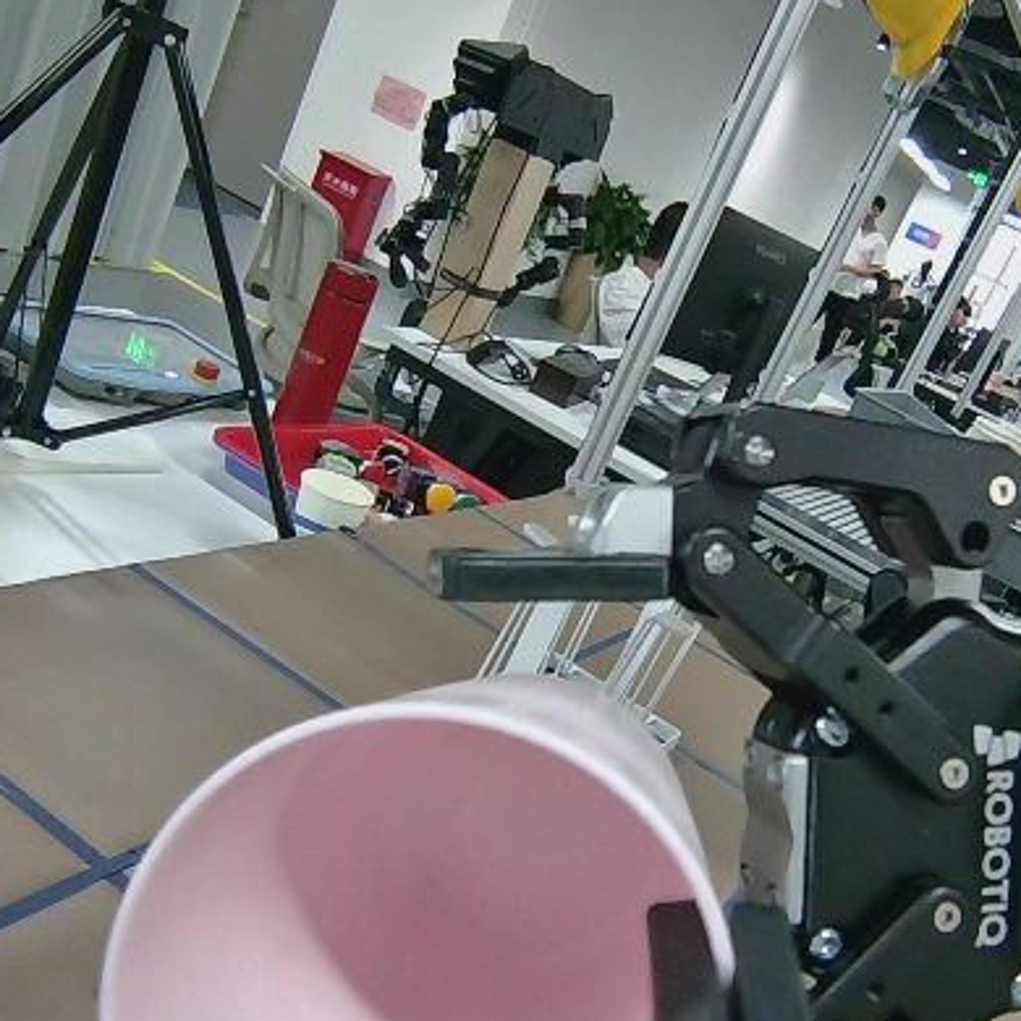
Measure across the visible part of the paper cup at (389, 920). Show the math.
Physical size ≈ 7.6 cm
Opposite edges: (104, 977), (702, 858)
Size in the image = sqrt((702 - 104)^2 + (977 - 858)^2) = 610 px
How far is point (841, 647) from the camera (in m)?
0.203
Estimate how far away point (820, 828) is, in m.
0.209
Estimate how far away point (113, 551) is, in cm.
104.8
